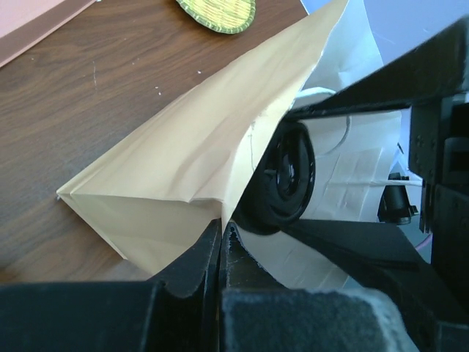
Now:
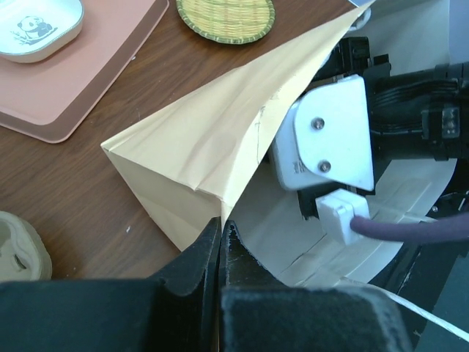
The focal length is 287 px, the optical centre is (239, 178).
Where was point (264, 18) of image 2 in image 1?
[243, 14]
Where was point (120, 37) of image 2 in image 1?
out of view
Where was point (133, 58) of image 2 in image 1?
[99, 0]
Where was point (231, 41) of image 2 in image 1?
[210, 25]
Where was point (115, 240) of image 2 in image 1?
[41, 206]
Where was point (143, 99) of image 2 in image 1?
[103, 53]
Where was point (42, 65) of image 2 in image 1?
out of view
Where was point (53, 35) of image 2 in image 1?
out of view
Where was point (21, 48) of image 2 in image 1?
out of view
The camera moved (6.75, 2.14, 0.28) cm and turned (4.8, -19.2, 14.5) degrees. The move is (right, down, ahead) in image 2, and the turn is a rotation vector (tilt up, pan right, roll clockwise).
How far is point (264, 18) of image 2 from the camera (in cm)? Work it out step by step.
Match in image 1: (243, 14)
Lens distortion: small
With the camera's turn undone = (243, 14) rotated by (-4.8, 19.2, -14.5) degrees = (300, 31)
Parallax in x = 300 − 264 = 36 px
Pixels from centre = 300 − 239 = 61 px
Depth = (focal length × move right − pixels from centre × move ahead) / parallax = (287 × 6.75 − 61 × 0.28) / 36 = (1937.25 − 17.08) / 36 = 1920.17 / 36 = 53.3 cm
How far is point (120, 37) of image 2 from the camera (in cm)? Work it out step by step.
Match in image 1: out of view, so can't triangulate
Depth ≈ 45.4 cm
